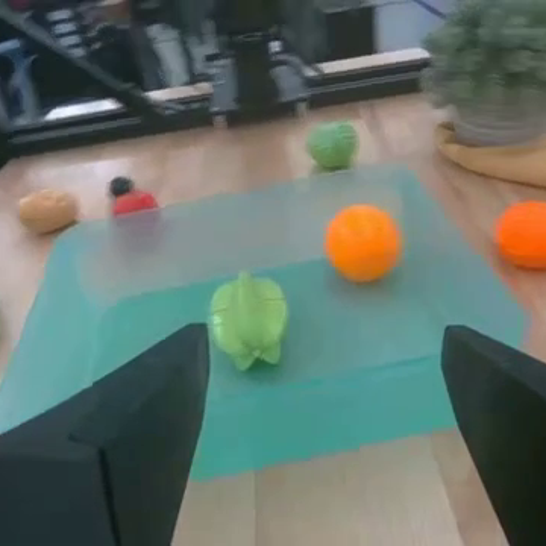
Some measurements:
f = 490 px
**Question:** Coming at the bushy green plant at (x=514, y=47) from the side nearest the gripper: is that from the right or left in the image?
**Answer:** left

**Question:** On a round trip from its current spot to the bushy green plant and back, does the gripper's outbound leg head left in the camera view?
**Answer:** no

